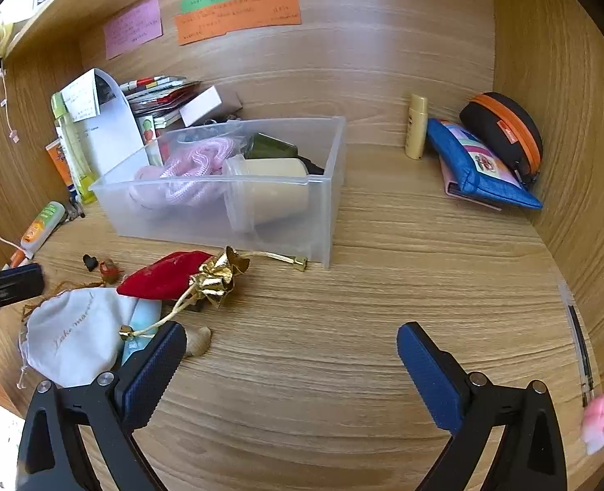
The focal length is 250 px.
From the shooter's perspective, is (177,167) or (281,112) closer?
(177,167)

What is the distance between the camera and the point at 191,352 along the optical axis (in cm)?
14.2

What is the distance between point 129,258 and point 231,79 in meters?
0.322

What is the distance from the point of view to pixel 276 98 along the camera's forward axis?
1.193 ft

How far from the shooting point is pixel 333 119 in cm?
26.3

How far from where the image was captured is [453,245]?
21.2cm

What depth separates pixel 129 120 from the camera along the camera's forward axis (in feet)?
0.899

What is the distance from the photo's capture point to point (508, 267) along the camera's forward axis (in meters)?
0.185

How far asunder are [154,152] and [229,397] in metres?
0.322

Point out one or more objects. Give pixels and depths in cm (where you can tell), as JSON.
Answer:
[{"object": "cream jar", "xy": [278, 190], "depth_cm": 16.3}, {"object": "blue pouch", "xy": [480, 165], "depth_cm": 21.6}, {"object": "dark green bottle", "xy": [274, 149], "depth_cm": 25.1}, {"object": "white drawstring bag", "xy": [76, 335]}, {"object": "pink rope", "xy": [195, 165]}, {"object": "clear plastic bin", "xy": [328, 211]}]

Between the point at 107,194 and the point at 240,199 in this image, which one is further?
the point at 107,194

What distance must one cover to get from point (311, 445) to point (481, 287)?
0.176 meters

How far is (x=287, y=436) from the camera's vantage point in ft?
0.356

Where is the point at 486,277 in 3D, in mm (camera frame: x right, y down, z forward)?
(163, 27, 180)

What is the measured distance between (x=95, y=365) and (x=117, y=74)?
0.528 meters

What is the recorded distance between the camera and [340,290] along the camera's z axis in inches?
7.23

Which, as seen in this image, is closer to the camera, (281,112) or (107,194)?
(107,194)

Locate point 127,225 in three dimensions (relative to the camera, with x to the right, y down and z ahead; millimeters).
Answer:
(-192, -24, 232)
